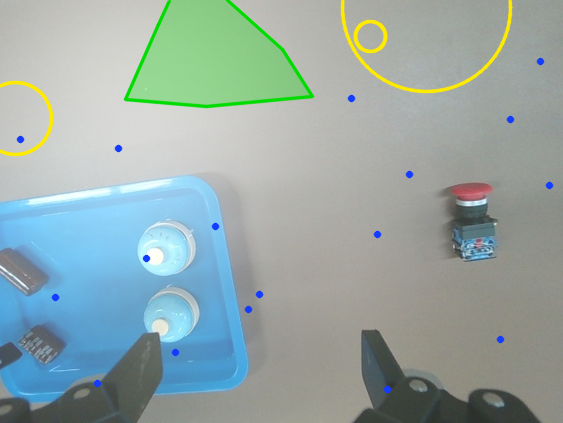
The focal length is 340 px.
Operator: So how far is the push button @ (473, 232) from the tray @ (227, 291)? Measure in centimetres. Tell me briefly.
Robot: Somewhere around 27.2 cm.
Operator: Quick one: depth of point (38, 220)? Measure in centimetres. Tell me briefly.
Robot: It's 42.4 cm away.
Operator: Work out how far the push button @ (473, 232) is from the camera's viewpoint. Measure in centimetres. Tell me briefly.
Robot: 34.9 cm from the camera.
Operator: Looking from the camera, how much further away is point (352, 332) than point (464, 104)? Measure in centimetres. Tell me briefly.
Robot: Approximately 5.9 cm.
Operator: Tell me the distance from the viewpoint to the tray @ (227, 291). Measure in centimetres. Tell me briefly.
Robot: About 38.7 cm.
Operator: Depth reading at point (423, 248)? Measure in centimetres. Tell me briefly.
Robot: I'd say 38.7 cm.
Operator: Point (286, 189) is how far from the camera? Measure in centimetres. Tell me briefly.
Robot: 39.0 cm, roughly.
